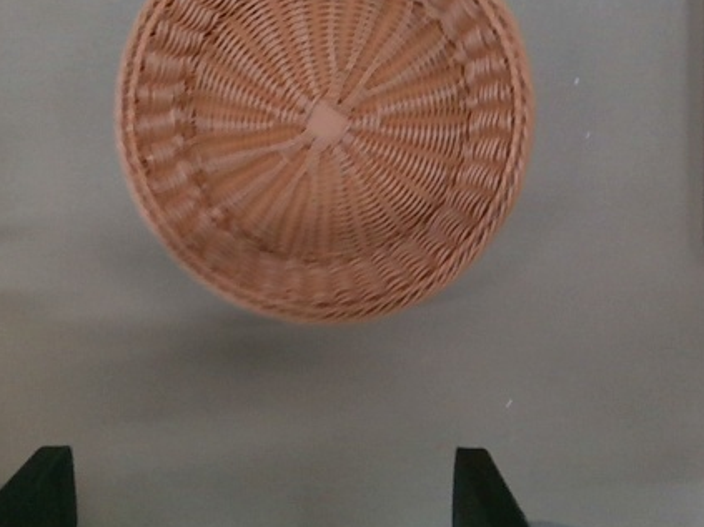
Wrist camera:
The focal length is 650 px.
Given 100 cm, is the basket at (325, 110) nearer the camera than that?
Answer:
Yes.
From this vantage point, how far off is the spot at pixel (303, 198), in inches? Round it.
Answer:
Approx. 20 in.
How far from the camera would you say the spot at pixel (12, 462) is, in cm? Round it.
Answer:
Approx. 58 cm.
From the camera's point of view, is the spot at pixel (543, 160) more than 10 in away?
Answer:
Yes.
